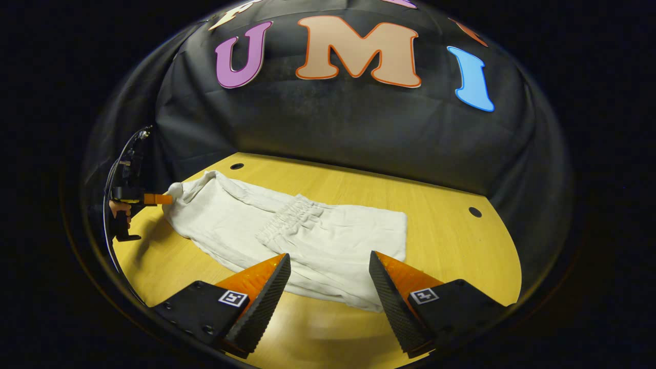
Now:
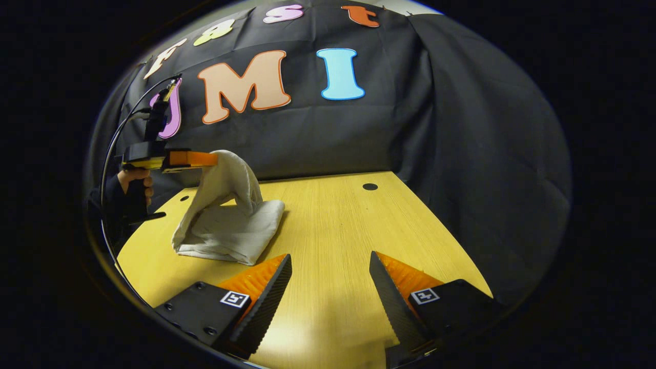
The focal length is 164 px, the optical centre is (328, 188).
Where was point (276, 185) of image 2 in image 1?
[372, 180]
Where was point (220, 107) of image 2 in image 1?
[326, 62]
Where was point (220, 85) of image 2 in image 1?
[331, 39]
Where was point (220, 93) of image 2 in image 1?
[330, 47]
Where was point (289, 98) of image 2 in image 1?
[419, 82]
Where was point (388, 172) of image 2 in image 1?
[484, 197]
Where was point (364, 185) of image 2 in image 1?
[469, 209]
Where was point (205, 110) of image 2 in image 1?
[302, 62]
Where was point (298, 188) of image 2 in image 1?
[402, 193]
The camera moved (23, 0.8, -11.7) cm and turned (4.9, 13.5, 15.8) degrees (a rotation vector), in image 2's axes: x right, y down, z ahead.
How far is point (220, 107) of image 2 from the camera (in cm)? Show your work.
Same point in image 1: (326, 62)
Lens distortion: too large to triangulate
Depth ≈ 46.8 cm
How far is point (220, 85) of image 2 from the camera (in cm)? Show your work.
Same point in image 1: (331, 39)
Lens distortion: too large to triangulate
Depth ≈ 41.3 cm
